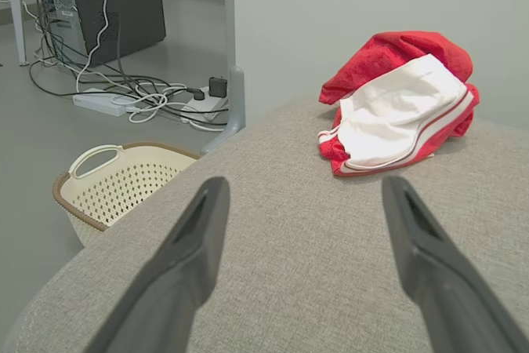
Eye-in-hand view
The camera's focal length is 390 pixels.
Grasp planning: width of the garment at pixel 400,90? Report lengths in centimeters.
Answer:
13.2 cm.
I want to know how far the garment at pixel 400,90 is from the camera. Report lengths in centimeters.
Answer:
36.6 cm.
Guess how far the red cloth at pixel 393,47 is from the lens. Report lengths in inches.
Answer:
15.4 in.
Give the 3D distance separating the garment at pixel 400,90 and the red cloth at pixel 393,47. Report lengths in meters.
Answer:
0.055 m.
